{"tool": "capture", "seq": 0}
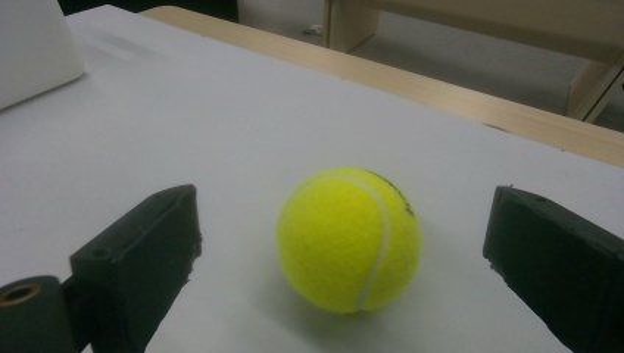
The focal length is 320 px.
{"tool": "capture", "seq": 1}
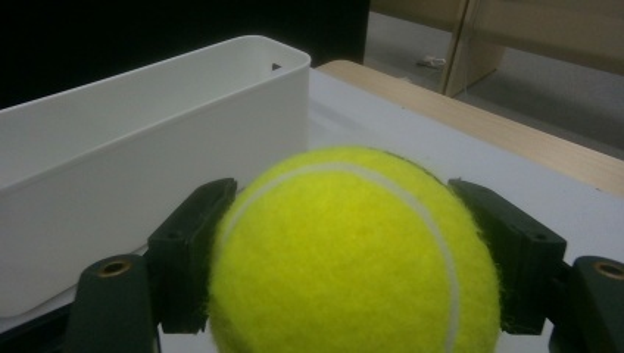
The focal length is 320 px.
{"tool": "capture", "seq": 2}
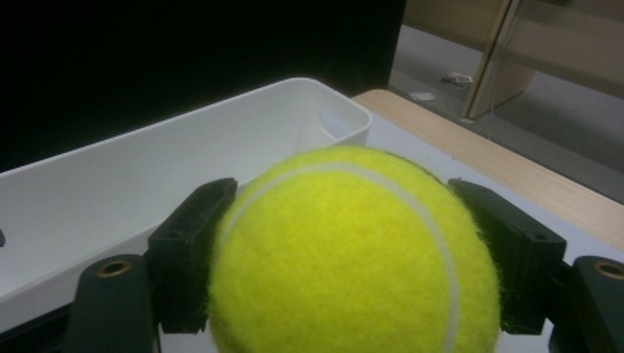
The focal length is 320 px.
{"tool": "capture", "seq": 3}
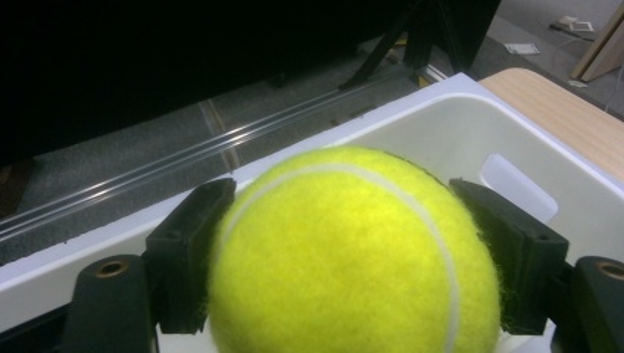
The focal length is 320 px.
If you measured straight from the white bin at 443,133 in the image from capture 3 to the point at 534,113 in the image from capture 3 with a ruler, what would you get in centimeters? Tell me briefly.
Somewhere around 21.2 centimetres.
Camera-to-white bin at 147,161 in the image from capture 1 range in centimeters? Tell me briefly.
About 20.9 centimetres.
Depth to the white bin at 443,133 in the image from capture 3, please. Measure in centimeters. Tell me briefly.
17.6 centimetres.
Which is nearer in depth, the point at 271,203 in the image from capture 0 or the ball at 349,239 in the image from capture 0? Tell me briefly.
the ball at 349,239 in the image from capture 0
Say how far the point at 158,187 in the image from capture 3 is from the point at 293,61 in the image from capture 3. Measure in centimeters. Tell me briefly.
Close to 66.6 centimetres.
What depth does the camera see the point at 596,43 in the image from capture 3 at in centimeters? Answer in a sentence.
The point at 596,43 in the image from capture 3 sits about 122.4 centimetres away.
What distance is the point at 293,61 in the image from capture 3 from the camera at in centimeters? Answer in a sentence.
It's about 120.3 centimetres away.
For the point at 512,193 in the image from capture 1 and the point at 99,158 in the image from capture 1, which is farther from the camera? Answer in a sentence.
The point at 512,193 in the image from capture 1 is further.
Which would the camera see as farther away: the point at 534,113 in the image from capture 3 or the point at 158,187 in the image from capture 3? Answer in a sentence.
The point at 158,187 in the image from capture 3 is the farther one.
